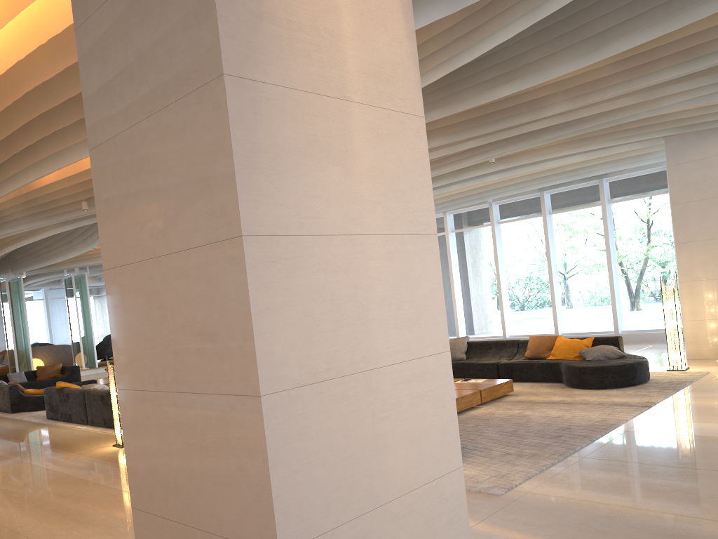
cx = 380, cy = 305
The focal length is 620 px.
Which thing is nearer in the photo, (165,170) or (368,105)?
(165,170)

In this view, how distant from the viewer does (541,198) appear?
1414 centimetres

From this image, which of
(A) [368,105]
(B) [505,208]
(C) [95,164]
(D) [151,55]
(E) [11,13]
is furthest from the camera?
(B) [505,208]

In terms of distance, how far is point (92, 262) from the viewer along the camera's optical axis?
62.3ft

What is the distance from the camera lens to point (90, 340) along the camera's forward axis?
21.2m

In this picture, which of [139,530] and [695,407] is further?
[695,407]

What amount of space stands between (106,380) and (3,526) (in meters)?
10.9

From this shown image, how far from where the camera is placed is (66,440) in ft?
29.5

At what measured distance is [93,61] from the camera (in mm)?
3109

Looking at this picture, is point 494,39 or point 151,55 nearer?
point 151,55

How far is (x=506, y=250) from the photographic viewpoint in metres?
15.1

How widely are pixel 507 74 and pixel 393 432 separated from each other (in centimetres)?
464

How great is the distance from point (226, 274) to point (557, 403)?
6.05 meters

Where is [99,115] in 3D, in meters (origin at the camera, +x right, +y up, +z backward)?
(-1.41, 0.95, -3.12)

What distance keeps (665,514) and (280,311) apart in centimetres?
296

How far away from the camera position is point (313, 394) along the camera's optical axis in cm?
260

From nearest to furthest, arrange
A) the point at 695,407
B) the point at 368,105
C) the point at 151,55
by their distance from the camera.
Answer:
the point at 151,55 < the point at 368,105 < the point at 695,407

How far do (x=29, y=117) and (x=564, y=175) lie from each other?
32.3 feet

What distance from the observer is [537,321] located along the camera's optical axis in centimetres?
1474

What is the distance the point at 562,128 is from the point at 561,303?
21.1 feet

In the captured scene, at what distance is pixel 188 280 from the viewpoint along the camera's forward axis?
2.69 metres

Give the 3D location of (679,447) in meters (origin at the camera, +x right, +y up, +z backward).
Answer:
(2.57, -1.22, -5.35)

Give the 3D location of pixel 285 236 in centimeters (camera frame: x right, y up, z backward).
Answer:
(-39, 28, -256)
